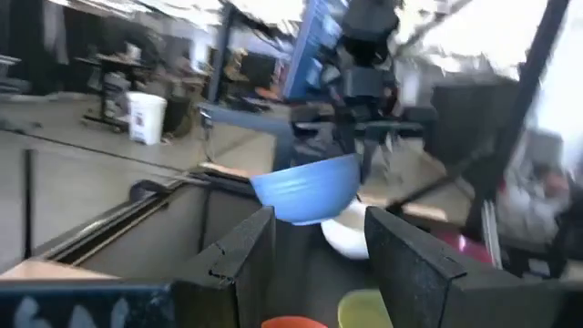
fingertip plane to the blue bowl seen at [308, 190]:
17 centimeters.
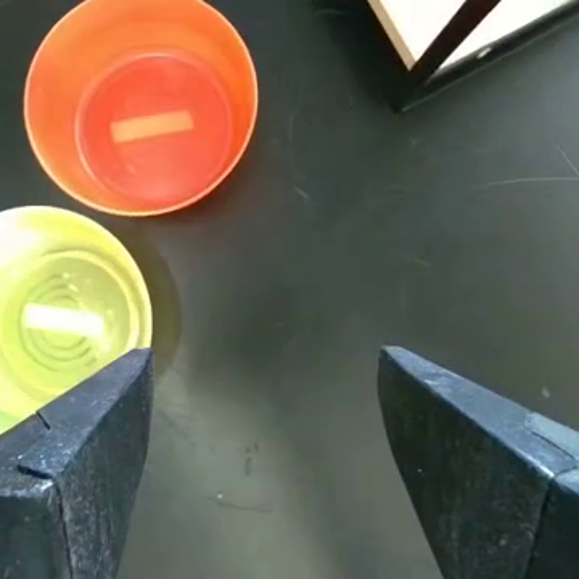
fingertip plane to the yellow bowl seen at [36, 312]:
18 centimeters.
